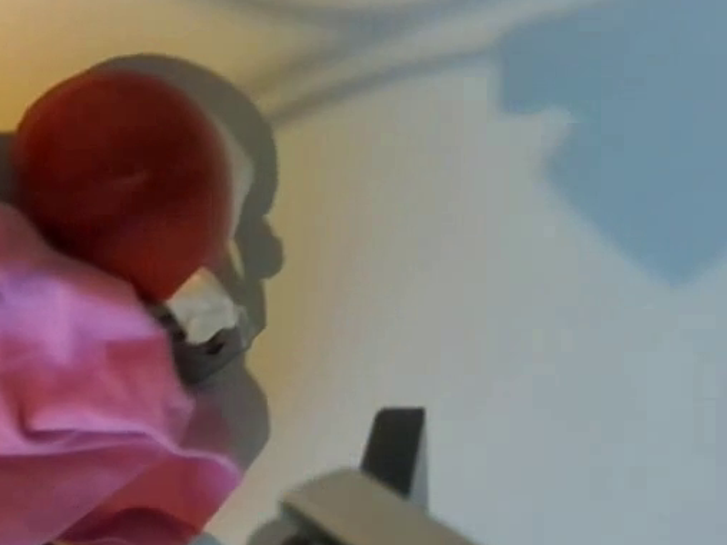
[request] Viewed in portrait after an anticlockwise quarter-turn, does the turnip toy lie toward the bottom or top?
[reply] Bottom
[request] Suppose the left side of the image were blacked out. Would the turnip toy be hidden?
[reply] Yes
